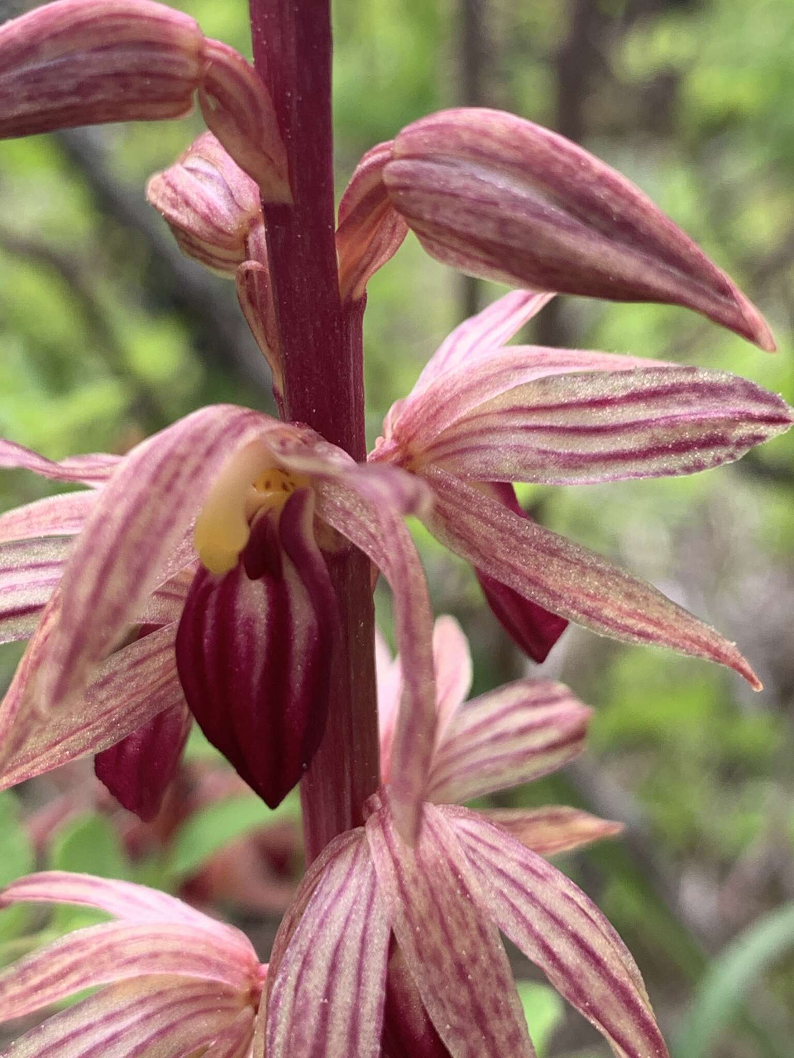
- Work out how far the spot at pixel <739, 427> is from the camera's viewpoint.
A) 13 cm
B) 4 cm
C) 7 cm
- C
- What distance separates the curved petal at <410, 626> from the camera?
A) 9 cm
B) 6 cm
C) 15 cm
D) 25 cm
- B
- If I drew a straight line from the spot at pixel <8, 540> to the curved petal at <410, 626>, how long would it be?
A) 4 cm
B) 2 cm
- B
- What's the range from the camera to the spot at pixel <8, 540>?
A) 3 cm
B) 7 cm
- B
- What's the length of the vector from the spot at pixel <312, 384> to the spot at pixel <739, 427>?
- 2 cm
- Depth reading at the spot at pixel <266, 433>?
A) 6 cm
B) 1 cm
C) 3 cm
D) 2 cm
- A
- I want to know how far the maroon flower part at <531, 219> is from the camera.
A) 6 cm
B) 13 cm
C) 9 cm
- A
